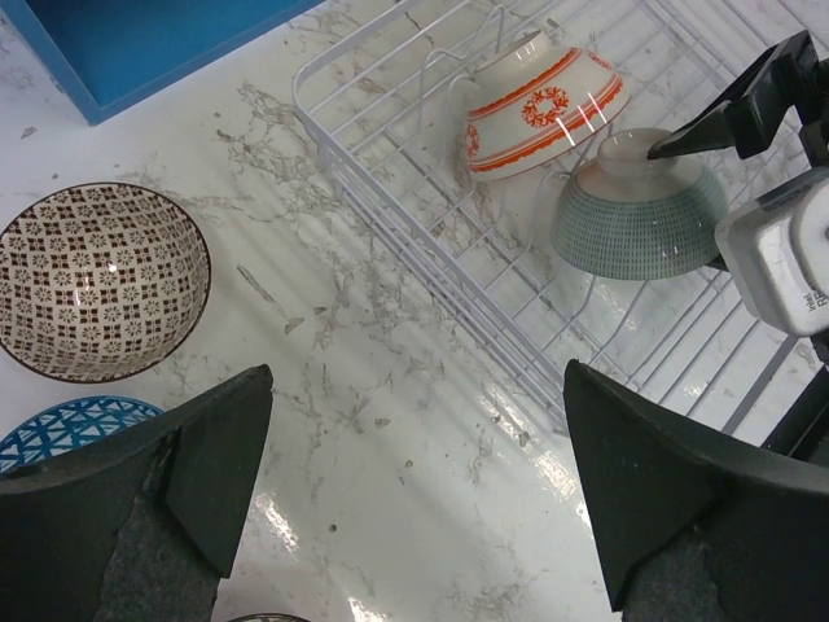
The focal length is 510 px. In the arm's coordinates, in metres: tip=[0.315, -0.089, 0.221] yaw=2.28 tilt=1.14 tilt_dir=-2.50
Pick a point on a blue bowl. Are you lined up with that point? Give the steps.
Blue bowl: pixel (65, 428)
Going straight down, the gripper lands at: (374, 418)
Gap right in the picture ≈ -0.169 m
Gap up in the picture ≈ -0.010 m
Picture right, in the arm's axes = (cos(yaw), sin(yaw)) = (cos(2.28), sin(2.28)) = (-0.651, 0.759)
Picture up, in the arm's axes = (-sin(yaw), cos(yaw)) = (-0.759, -0.651)
Move = gap right × picture right + gap up × picture up = -0.169 × (-0.651, 0.759) + (-0.010) × (-0.759, -0.651) = (0.118, -0.122) m
Target = tip + move = (0.315, -0.089) + (0.118, -0.122) = (0.433, -0.211) m
Distance to move = √(0.118² + (-0.122)²) = 0.170 m
Lined up (within 0.02 m)? 0.170 ≥ 0.02, so no
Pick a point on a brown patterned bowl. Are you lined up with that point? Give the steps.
Brown patterned bowl: pixel (97, 279)
Going straight down, the gripper lands at: (374, 418)
Gap right in the picture ≈ -0.181 m
Gap up in the picture ≈ 0.085 m
Picture right, in the arm's axes = (cos(yaw), sin(yaw)) = (cos(2.28), sin(2.28)) = (-0.651, 0.759)
Picture up, in the arm's axes = (-sin(yaw), cos(yaw)) = (-0.759, -0.651)
Move = gap right × picture right + gap up × picture up = -0.181 × (-0.651, 0.759) + 0.085 × (-0.759, -0.651) = (0.053, -0.193) m
Target = tip + move = (0.315, -0.089) + (0.053, -0.193) = (0.368, -0.282) m
Distance to move = √(0.053² + (-0.193)²) = 0.200 m
Lined up (within 0.02 m)? 0.200 ≥ 0.02, so no
